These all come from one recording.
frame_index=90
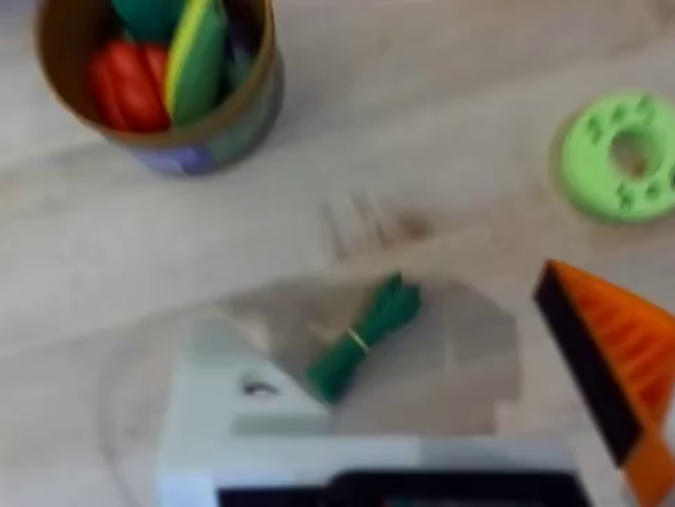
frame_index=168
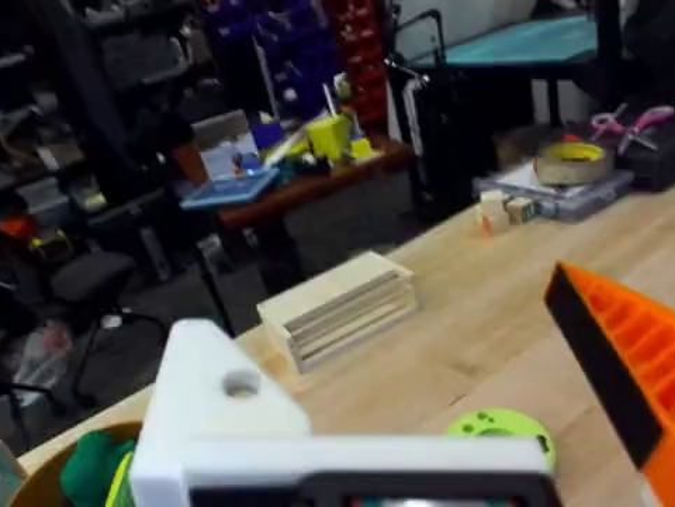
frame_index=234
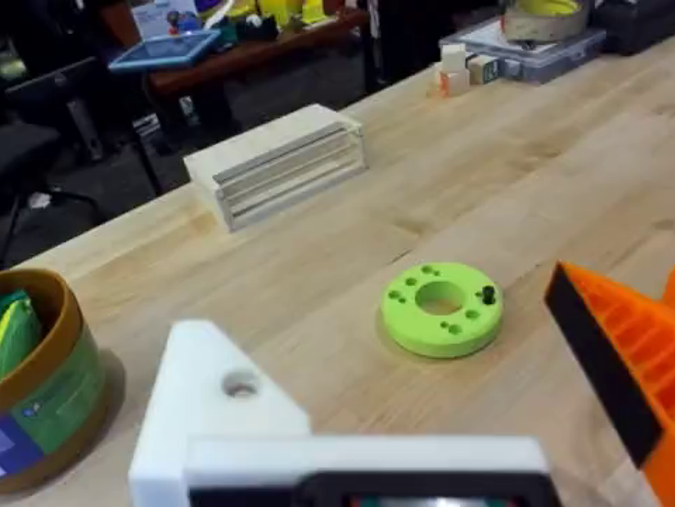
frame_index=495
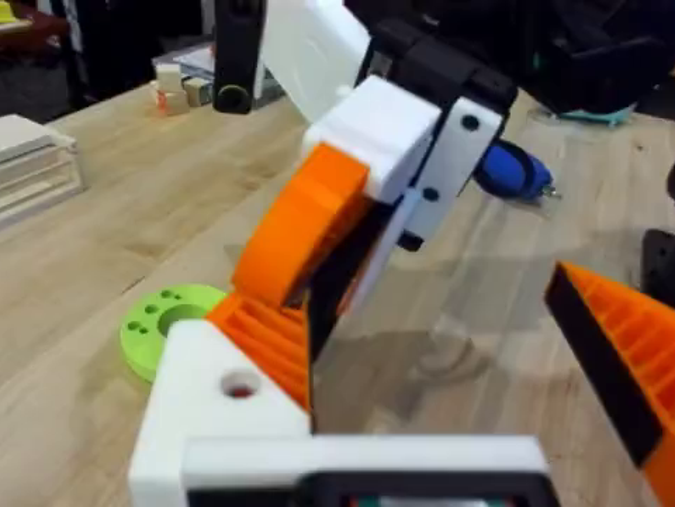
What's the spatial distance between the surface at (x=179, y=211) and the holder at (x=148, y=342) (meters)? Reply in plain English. Taking depth into account, the surface at (x=179, y=211) and the holder at (x=148, y=342) are 0.20 m apart.
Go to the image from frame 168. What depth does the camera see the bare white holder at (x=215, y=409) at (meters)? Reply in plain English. In camera coordinates, the bare white holder at (x=215, y=409) has a depth of 0.10 m.
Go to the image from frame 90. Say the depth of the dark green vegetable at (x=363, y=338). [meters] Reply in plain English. The dark green vegetable at (x=363, y=338) lies at roughly 0.35 m from the camera.
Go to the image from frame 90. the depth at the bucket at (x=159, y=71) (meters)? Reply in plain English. The distance from the camera to the bucket at (x=159, y=71) is 0.33 m.
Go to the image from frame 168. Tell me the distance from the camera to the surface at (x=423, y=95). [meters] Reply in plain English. The estimated depth of the surface at (x=423, y=95) from the camera is 2.60 m.
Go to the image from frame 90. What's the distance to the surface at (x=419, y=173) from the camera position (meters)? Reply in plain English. Measured from the camera, the surface at (x=419, y=173) is 0.39 m away.
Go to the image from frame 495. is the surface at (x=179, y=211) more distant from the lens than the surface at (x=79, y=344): Yes
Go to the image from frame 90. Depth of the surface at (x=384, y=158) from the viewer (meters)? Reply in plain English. The distance from the camera to the surface at (x=384, y=158) is 0.39 m.
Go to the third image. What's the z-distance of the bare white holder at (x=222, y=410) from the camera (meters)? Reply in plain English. In camera coordinates, the bare white holder at (x=222, y=410) has a depth of 0.10 m.
